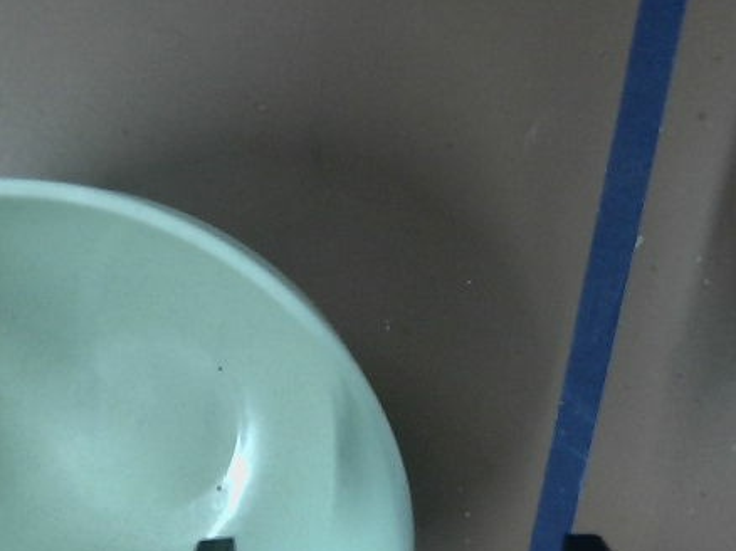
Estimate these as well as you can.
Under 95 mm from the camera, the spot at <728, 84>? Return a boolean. False
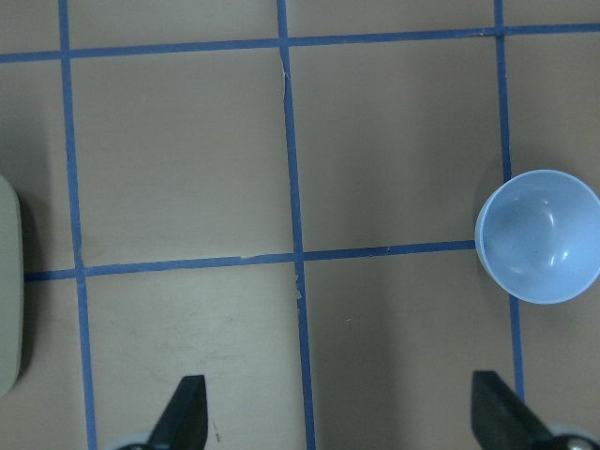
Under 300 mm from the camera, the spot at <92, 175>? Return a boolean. False
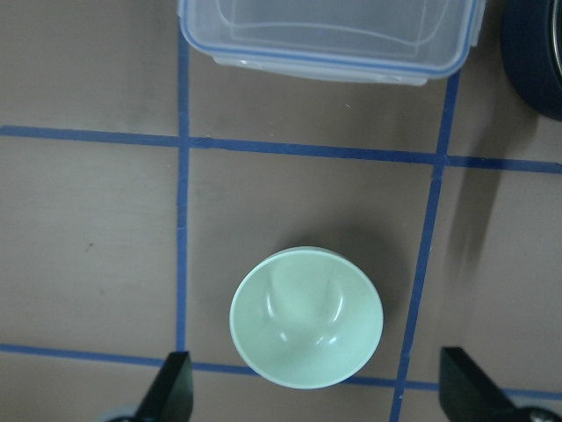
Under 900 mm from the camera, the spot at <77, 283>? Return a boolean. True
